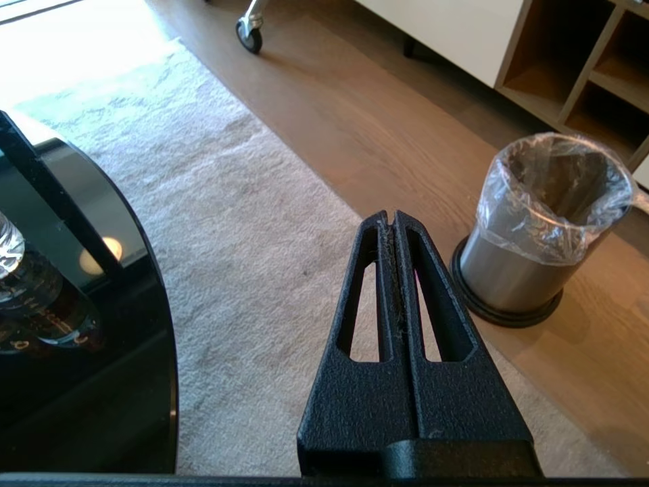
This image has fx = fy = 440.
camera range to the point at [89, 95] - 126 cm
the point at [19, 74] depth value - 131 cm
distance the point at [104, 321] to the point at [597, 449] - 77 cm
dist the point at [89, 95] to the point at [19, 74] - 24 cm
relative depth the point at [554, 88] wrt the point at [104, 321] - 65 cm
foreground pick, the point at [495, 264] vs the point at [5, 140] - The point at [5, 140]
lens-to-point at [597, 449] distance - 71 cm
